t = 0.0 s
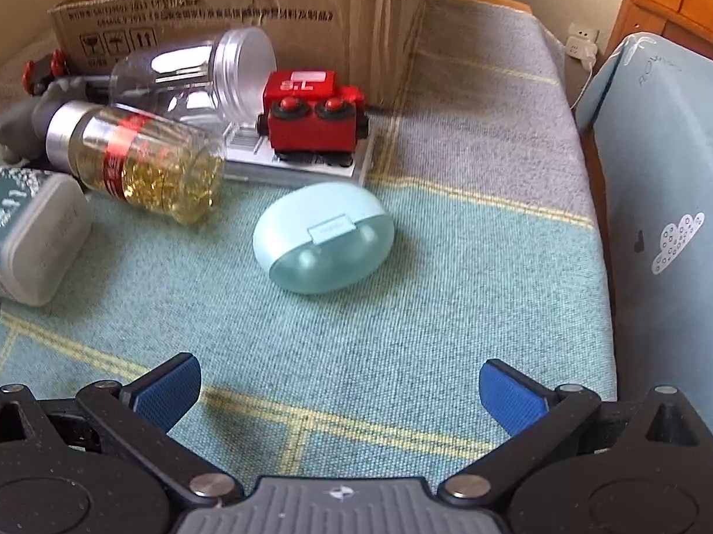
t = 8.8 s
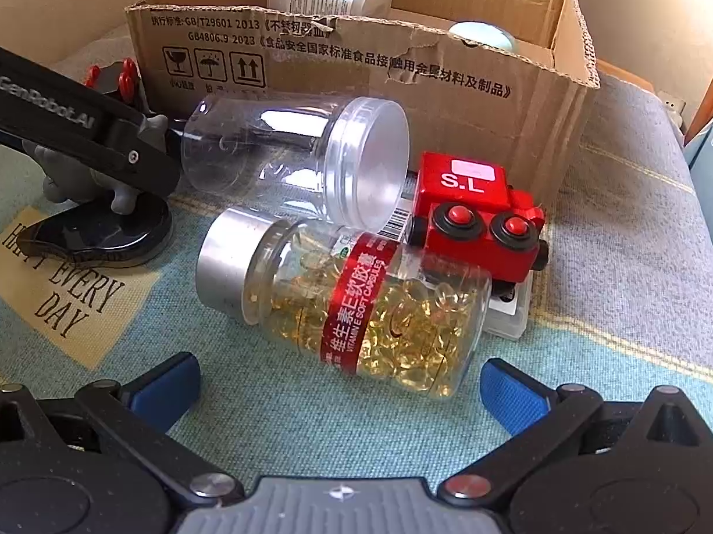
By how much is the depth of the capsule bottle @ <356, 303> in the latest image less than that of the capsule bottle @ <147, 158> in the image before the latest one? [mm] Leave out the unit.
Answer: 45
